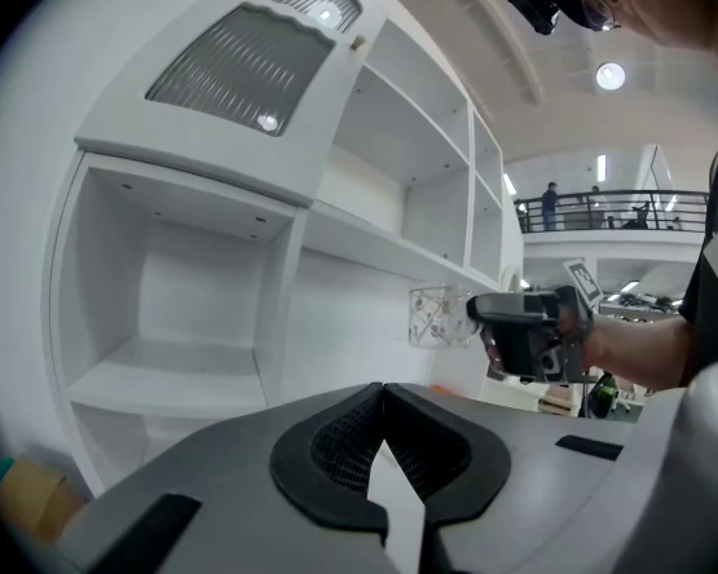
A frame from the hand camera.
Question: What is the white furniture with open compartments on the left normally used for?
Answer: It is normally used for storing or displaying things.

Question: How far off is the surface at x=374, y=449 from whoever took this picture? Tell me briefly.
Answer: Around 8.7 cm.

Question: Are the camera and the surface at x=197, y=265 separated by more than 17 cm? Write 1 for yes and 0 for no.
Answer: 1

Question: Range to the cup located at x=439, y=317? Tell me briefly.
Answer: Close to 21.5 cm.

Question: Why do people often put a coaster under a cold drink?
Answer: It keeps moisture from the drink from marking the surface underneath.

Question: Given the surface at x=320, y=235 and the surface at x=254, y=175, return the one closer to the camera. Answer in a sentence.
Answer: That's the surface at x=254, y=175.

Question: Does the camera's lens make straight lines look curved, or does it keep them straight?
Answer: It makes straight lines look curved, like a wide-angle or fisheye lens.

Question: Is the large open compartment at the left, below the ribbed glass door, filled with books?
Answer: No, that compartment is empty.

